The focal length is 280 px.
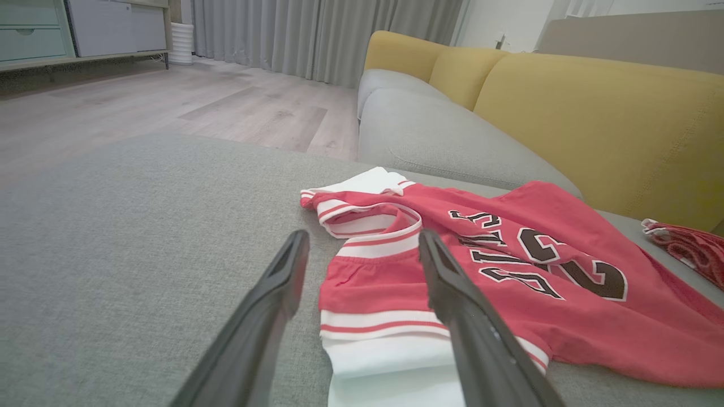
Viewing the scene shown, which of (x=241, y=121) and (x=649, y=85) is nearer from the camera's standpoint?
(x=649, y=85)

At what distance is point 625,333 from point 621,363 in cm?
3.3

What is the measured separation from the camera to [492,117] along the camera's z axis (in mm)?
1345

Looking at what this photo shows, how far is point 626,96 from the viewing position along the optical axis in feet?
2.253

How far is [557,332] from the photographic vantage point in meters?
0.195

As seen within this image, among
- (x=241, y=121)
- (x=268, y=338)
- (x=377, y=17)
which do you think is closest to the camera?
(x=268, y=338)

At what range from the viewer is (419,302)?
0.645ft

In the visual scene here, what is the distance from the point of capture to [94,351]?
0.148 meters

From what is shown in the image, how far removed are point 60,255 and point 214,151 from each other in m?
0.229

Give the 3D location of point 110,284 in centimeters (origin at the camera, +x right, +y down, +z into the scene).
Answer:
(-17.2, 4.7, 18.1)

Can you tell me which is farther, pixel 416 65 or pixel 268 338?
pixel 416 65

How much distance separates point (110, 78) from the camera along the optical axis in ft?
6.051

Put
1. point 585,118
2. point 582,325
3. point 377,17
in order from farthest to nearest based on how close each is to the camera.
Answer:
point 377,17, point 585,118, point 582,325

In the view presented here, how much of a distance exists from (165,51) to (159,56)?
0.337m

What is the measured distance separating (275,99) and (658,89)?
221.4 centimetres

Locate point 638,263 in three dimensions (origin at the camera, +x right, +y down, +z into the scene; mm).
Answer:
(285, 49, 274)

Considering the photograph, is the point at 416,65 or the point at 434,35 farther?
the point at 434,35

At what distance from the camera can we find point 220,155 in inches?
14.94

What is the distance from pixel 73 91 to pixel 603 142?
8.225 feet

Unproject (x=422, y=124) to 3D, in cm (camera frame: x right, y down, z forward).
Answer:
(18.0, -27.8, 83.2)

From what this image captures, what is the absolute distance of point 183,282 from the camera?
19.3 centimetres

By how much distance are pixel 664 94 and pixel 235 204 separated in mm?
929

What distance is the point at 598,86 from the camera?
2.566 feet
